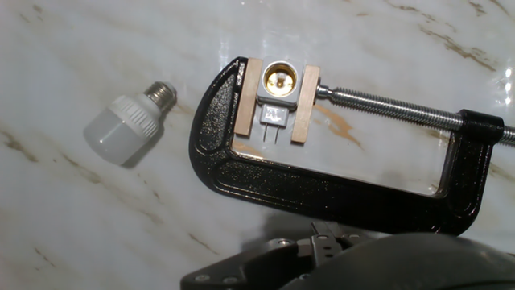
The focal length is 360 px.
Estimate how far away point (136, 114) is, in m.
0.334
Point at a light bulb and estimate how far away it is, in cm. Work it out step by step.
Position in the image: (129, 121)
Endpoints: (98, 153), (167, 84)
Apparent size = sqrt((167 - 98)^2 + (153 - 84)^2) = 98 px
Real size ≈ 9.2 cm
Depth = focal length * real size / apparent size = 360 * 9.2 / 98 = 33.8 cm
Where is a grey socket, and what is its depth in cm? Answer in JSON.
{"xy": [280, 80], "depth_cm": 35.2}
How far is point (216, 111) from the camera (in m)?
0.360
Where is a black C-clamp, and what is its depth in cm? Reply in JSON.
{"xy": [323, 189], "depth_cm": 36.3}
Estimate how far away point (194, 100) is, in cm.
37.7
